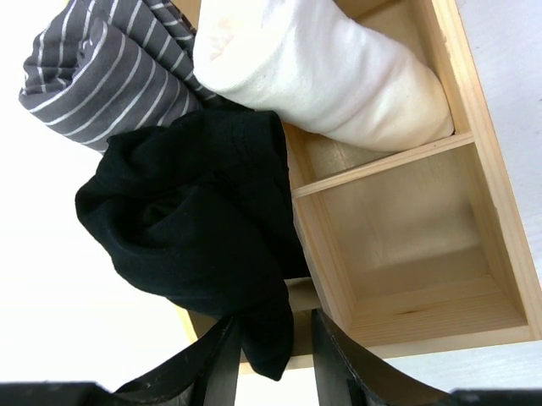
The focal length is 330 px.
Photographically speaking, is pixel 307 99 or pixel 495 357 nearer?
pixel 307 99

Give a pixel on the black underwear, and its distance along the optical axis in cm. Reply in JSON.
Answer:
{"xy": [190, 223], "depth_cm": 9.4}

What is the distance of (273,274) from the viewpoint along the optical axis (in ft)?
0.377

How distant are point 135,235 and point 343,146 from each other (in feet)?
0.332

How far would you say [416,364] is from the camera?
212 mm

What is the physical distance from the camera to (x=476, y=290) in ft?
0.483

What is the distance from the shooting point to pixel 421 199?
0.159 meters

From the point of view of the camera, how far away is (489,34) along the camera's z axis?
144 mm

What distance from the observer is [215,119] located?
4.20 inches

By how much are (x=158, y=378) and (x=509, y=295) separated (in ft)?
0.428

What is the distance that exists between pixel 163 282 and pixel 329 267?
8.0cm

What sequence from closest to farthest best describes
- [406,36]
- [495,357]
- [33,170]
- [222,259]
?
[222,259] → [406,36] → [495,357] → [33,170]

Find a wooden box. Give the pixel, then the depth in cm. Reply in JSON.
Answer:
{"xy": [500, 245], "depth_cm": 12.6}

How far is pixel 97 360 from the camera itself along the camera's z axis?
321 mm

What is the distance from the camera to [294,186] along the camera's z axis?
13.9 centimetres

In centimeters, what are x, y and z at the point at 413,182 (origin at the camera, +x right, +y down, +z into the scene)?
(6.5, -1.2, 15.8)

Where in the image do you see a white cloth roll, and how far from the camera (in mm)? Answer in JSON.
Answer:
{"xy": [339, 68], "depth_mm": 109}

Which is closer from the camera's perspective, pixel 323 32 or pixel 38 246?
pixel 323 32

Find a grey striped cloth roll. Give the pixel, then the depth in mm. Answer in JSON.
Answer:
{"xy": [94, 76], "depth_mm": 99}

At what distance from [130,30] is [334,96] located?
0.072 metres

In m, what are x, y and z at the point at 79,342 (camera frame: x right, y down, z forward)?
(-0.195, 0.131, 0.323)
